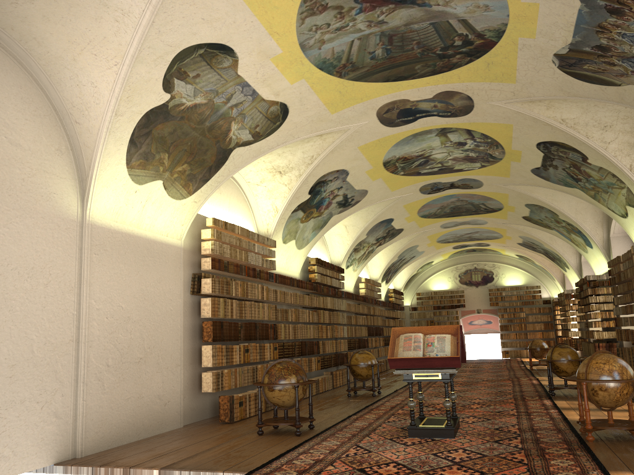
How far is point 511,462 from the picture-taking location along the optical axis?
758 centimetres

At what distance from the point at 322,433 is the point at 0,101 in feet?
25.9

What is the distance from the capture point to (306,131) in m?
13.7

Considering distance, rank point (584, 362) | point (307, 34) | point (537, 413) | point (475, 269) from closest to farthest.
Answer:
point (584, 362) → point (307, 34) → point (537, 413) → point (475, 269)

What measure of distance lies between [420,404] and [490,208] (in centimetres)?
1597

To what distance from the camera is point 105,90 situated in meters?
9.12

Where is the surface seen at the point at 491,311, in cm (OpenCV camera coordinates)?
(1234, 446, 3888)

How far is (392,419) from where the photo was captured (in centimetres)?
1187

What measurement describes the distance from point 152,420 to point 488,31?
9996 mm

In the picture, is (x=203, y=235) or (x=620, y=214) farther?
(x=620, y=214)

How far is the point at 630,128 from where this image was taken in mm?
13177

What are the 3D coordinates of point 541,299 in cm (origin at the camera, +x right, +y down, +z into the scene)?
(1552, 354, 3795)

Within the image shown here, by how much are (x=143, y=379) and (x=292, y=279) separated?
7.61 metres

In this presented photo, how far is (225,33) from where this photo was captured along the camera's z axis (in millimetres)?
9331

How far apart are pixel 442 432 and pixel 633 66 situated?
722cm

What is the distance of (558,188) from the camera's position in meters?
18.6

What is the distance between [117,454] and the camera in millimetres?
9350

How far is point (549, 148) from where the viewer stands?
1538 cm

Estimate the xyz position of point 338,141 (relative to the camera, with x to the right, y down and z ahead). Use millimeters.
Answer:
(600, -2910, 14981)

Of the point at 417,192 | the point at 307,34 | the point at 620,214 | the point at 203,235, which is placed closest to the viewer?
the point at 307,34

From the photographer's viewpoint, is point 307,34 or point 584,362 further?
point 307,34

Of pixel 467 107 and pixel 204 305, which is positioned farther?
pixel 467 107

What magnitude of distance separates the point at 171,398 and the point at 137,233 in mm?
3643
